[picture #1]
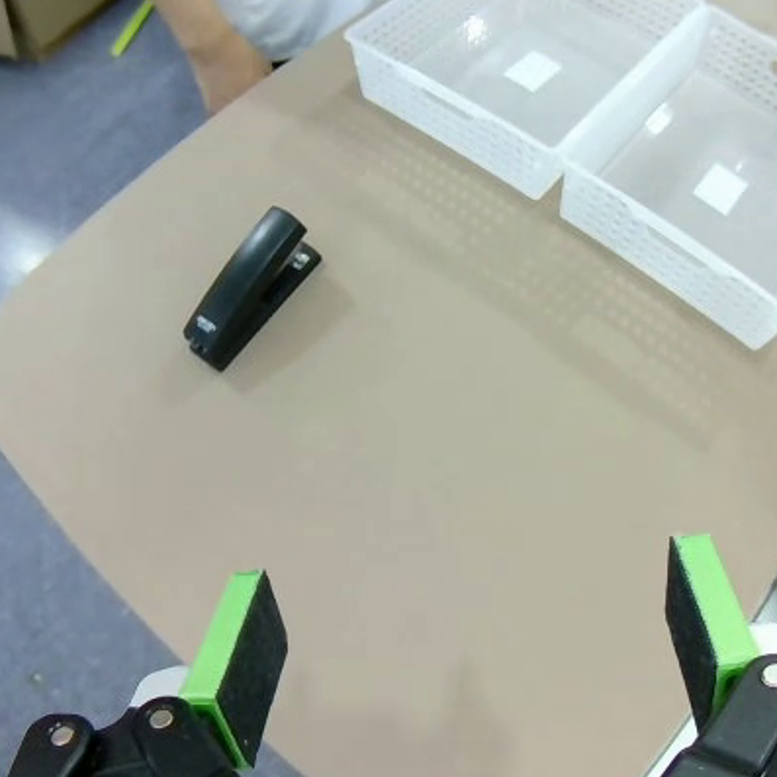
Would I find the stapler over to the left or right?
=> left
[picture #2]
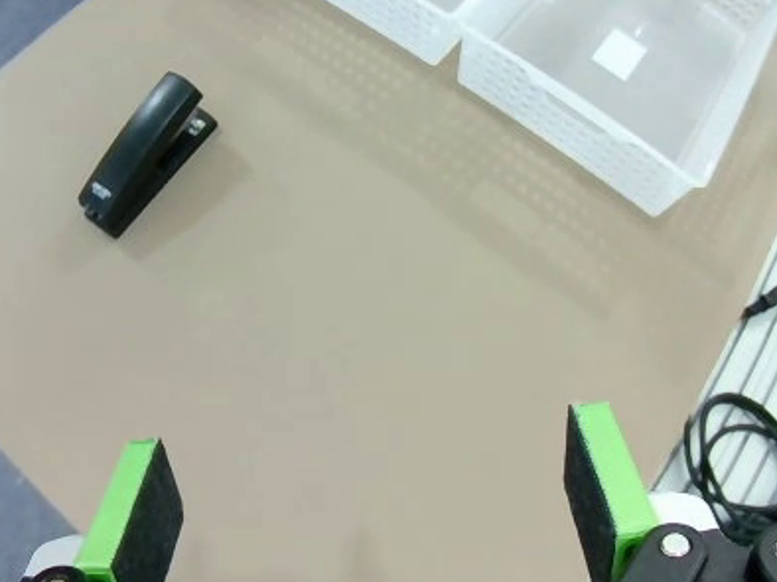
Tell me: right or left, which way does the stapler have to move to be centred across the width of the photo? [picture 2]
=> right
